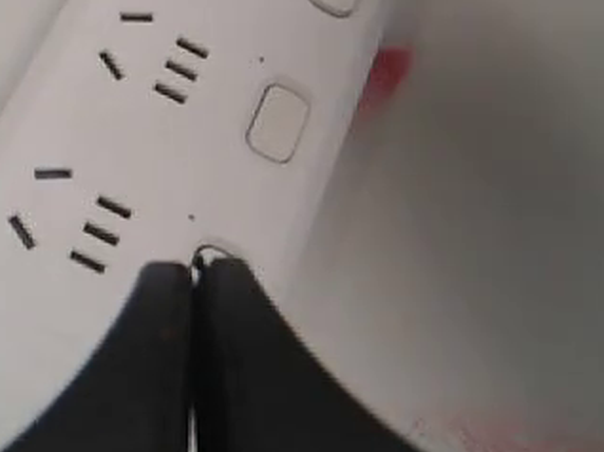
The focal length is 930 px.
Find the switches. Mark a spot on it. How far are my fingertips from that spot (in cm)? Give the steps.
Where the fingertips would meet: at (197, 367), depth ≈ 12.0 cm
Switches: at (282, 124), depth ≈ 22.7 cm
Forward = object depth - fingertip depth = 22.7 - 12.0 = 10.7 cm
Right of the fingertips ≈ 2.2 cm
Down from the fingertips ≈ -3.0 cm
Total distance = √(forward² + right² + down²) = √(10.7² + 2.2² + (-3.0)²) = 11.3 cm
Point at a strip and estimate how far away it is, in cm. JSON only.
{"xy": [78, 111], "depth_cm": 21.5}
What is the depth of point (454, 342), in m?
0.246
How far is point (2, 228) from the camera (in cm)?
20.0
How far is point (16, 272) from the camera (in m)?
0.197
